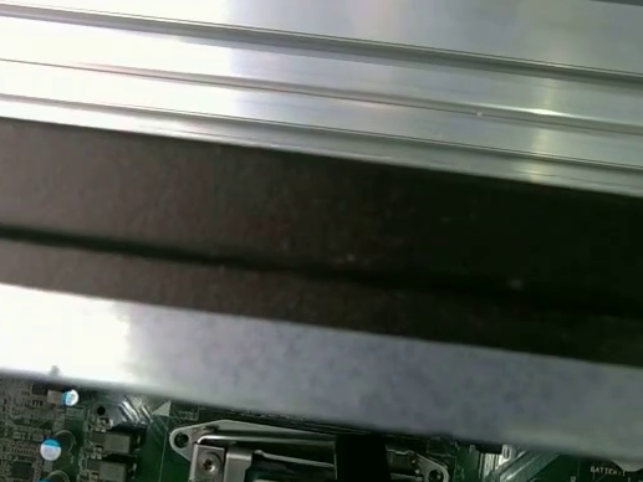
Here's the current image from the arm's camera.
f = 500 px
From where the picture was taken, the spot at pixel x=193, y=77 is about 0.22 m away.
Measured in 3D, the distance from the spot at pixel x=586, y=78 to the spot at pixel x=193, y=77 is 0.17 m.
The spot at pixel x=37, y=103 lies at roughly 0.22 m from the camera.
